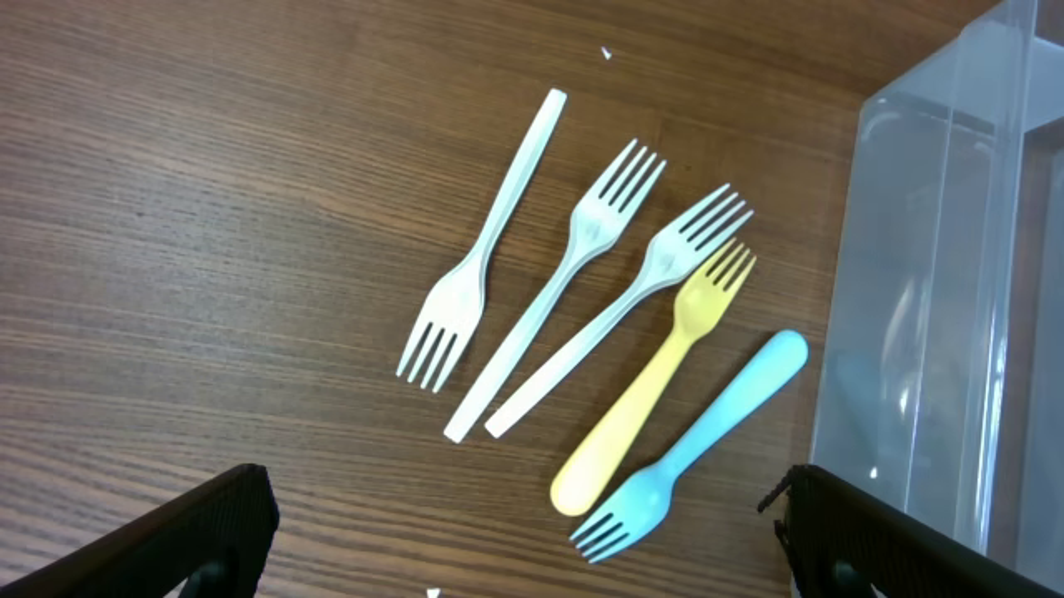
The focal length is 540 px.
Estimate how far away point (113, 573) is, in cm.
6.1
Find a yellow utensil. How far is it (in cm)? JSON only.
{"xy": [710, 288], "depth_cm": 27.8}
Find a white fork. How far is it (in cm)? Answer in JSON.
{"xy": [604, 213], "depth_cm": 27.4}
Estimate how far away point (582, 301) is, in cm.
27.0
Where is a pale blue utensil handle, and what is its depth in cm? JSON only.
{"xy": [777, 362], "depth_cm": 27.6}
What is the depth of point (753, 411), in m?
0.277
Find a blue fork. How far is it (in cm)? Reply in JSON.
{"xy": [634, 509], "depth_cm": 24.9}
